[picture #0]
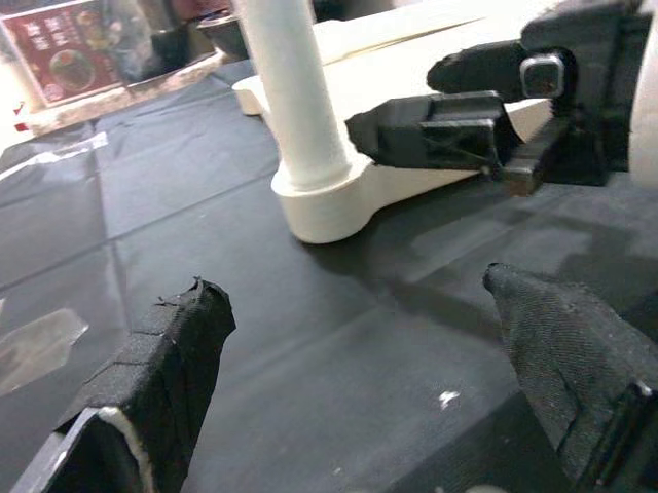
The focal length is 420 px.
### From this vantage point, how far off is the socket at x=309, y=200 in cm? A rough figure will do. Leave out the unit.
23

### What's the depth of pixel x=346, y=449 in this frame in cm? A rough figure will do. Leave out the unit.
14

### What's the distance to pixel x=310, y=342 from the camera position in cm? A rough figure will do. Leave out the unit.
18

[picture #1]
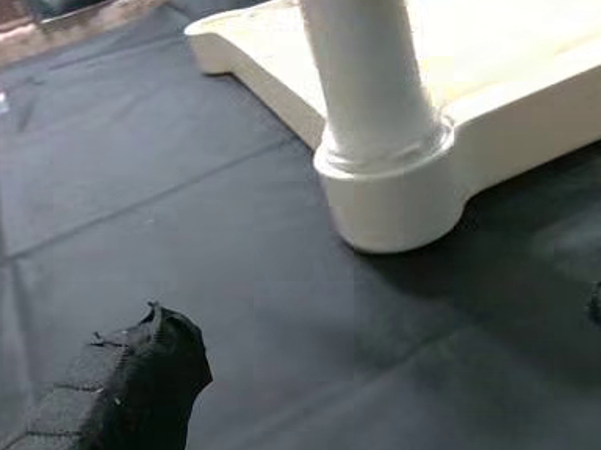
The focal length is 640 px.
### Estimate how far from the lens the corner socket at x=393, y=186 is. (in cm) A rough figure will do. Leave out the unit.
22

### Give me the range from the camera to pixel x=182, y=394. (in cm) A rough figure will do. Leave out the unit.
9

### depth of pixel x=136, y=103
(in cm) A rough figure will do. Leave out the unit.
49

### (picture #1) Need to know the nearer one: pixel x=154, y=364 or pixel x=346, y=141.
pixel x=154, y=364

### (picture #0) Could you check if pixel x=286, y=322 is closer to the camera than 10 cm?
nope

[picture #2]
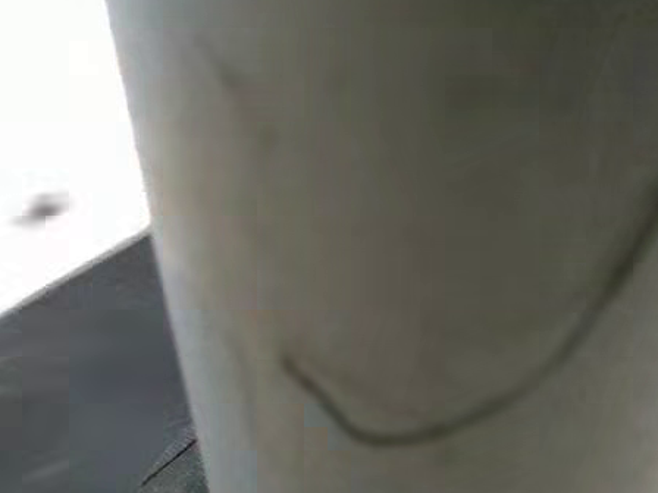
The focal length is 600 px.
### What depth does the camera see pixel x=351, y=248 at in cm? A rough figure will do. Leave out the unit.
5

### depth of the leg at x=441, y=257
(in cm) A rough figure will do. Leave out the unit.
4

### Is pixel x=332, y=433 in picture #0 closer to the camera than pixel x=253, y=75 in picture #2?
nope

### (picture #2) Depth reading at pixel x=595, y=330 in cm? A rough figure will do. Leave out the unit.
5

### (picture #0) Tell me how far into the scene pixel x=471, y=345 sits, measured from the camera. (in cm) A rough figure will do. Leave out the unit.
16

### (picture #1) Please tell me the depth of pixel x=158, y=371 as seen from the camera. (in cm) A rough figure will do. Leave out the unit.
9

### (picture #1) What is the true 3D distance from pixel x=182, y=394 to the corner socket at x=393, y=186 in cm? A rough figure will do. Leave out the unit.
13

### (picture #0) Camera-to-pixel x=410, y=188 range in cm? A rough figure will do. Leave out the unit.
25

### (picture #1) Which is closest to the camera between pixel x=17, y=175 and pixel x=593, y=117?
pixel x=593, y=117

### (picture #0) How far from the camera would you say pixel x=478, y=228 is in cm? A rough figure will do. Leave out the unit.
22

